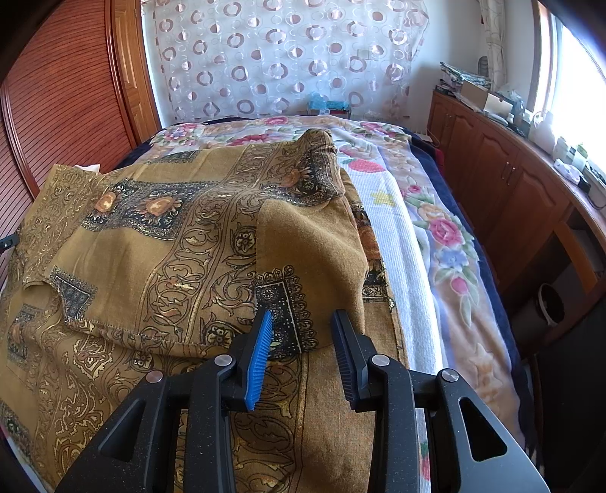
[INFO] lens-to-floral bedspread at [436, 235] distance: 0.558 m
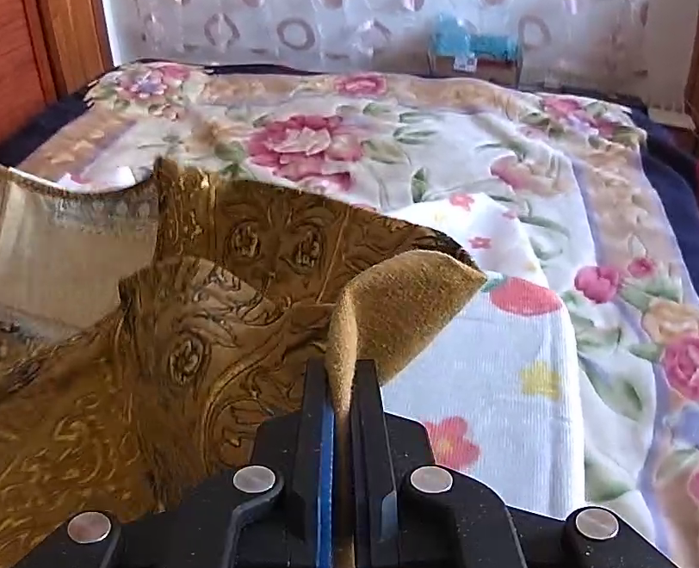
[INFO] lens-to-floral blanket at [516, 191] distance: 0.889 m
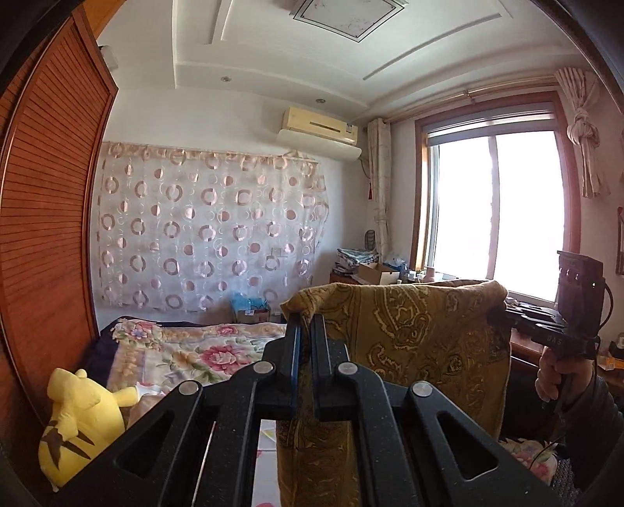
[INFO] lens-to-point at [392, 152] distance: 2.200 m
